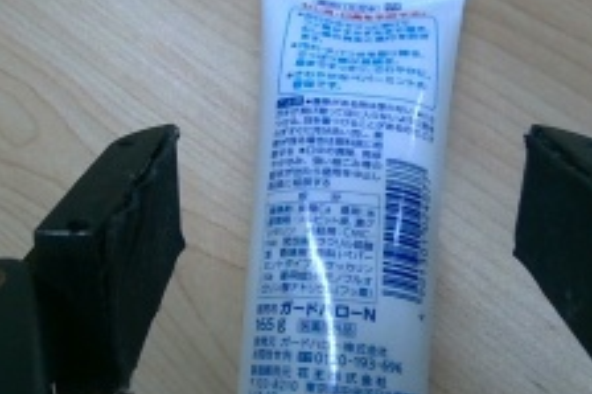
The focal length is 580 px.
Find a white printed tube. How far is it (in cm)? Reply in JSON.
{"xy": [358, 308], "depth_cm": 11.7}
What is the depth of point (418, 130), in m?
0.134
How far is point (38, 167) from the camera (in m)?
0.165
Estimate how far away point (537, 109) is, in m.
0.164
